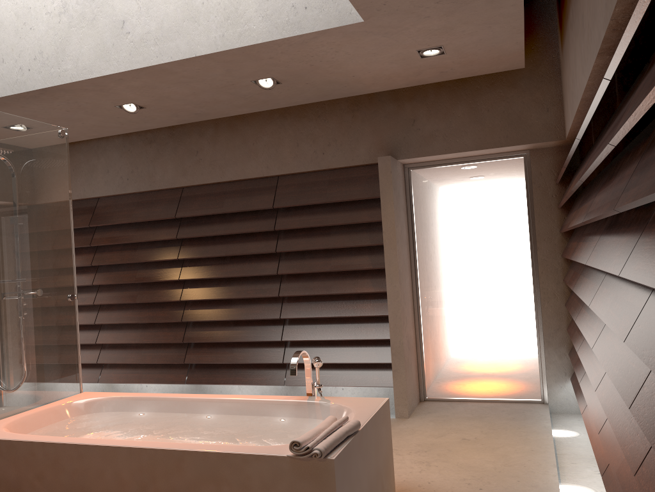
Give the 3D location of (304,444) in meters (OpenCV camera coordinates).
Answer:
(-0.09, 0.76, 2.17)

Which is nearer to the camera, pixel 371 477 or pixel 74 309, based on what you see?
pixel 371 477

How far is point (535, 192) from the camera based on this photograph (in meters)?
4.46

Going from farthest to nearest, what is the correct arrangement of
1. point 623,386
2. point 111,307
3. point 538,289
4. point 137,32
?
point 111,307 > point 538,289 > point 137,32 > point 623,386

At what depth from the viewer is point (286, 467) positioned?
2194 mm

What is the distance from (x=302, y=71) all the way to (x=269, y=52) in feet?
1.37

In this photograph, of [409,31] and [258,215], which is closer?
[409,31]

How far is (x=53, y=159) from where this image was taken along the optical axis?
11.6 ft

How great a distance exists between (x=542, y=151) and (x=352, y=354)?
221cm

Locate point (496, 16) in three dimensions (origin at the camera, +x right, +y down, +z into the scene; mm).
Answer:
(915, -1246, 3081)

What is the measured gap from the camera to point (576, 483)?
10.2ft

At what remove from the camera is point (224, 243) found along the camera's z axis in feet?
16.6

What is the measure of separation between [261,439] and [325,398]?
486 mm

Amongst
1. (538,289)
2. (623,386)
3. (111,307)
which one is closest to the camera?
(623,386)

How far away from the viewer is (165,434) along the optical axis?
9.45 ft

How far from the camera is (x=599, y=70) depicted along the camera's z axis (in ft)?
8.22

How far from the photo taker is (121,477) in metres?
2.45

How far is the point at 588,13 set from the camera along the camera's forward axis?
2.45 metres

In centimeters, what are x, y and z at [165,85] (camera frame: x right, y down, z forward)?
(-110, -109, 388)

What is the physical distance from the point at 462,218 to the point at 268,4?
235cm

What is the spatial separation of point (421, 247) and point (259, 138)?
1.70 m

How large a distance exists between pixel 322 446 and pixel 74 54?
2995 mm

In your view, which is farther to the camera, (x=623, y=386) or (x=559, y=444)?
(x=559, y=444)
